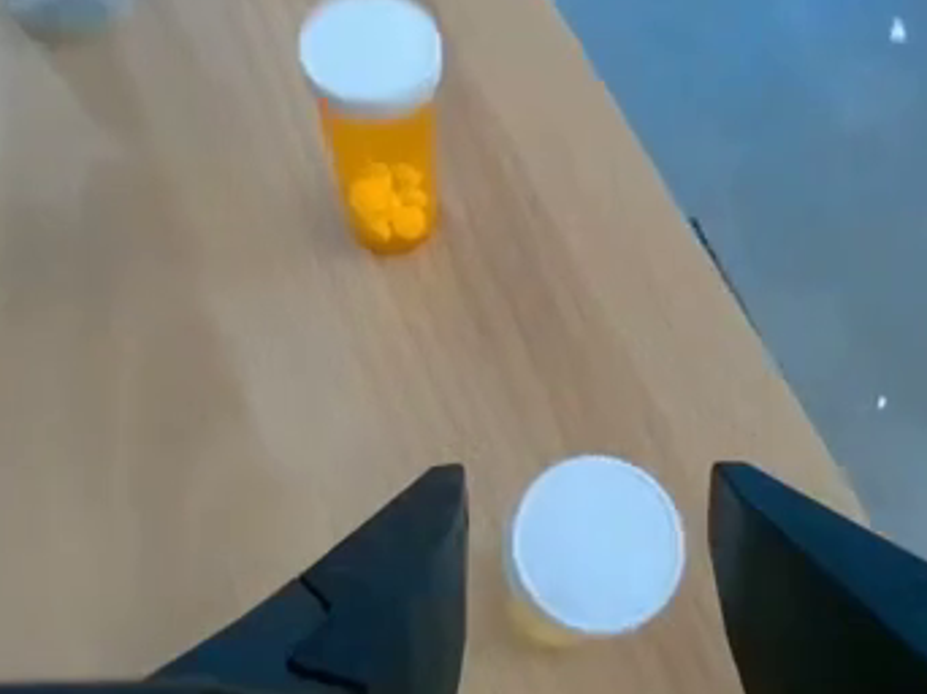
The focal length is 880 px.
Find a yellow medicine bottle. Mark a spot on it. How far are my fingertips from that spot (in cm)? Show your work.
Where the fingertips would meet: pixel (603, 498), depth ~ 10.9 cm
Yellow medicine bottle: pixel (372, 36), depth ~ 16.4 cm
Forward = object depth - fingertip depth = 16.4 - 10.9 = 5.5 cm
Right of the fingertips ~ -3.8 cm
Down from the fingertips ~ -7.7 cm
Distance = sqrt(forward**2 + right**2 + down**2) = sqrt(5.5**2 + (-3.8)**2 + (-7.7)**2) = 10.2 cm
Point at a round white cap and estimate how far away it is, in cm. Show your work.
Pixel: (594, 524)
Opposite edges: (522, 507), (677, 585)
Span in the image = sqrt((677 - 522)**2 + (585 - 507)**2) = 174 px
Real span ~ 2.5 cm
Depth = focal length * real span / span in the image = 880 * 2.5 / 174 = 12.6 cm
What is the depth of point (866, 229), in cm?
138.7
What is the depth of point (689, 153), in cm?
141.5
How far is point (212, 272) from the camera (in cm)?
20.9
